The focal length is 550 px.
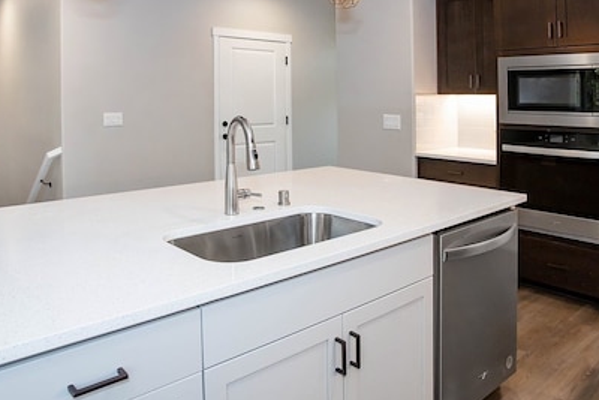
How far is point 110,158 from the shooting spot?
4.76 meters

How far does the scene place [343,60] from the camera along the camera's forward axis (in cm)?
487

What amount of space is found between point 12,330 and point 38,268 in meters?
0.40

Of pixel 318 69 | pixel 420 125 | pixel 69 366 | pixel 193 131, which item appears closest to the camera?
pixel 69 366

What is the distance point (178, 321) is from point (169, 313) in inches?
1.5

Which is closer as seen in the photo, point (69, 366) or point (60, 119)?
point (69, 366)

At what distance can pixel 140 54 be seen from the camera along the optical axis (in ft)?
15.9

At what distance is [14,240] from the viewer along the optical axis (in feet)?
5.54

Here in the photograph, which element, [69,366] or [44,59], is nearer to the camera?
[69,366]

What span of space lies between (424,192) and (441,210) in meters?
0.36

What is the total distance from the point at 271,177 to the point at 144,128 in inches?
97.9

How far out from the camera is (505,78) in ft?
12.4

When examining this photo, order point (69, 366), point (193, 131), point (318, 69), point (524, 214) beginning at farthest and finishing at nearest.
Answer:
1. point (318, 69)
2. point (193, 131)
3. point (524, 214)
4. point (69, 366)

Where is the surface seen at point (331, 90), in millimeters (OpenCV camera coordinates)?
(390, -1329, 6575)

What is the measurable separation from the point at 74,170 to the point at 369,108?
8.40 ft

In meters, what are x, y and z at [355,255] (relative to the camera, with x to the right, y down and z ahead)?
(0.16, 0.16, 1.60)

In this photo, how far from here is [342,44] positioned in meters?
4.86

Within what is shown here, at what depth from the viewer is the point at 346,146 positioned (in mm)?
4981

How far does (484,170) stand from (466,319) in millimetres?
2192

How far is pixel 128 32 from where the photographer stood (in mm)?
4731

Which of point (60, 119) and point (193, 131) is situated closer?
point (60, 119)

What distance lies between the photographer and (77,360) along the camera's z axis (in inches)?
42.7

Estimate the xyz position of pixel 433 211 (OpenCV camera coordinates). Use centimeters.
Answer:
(50, 4, 206)
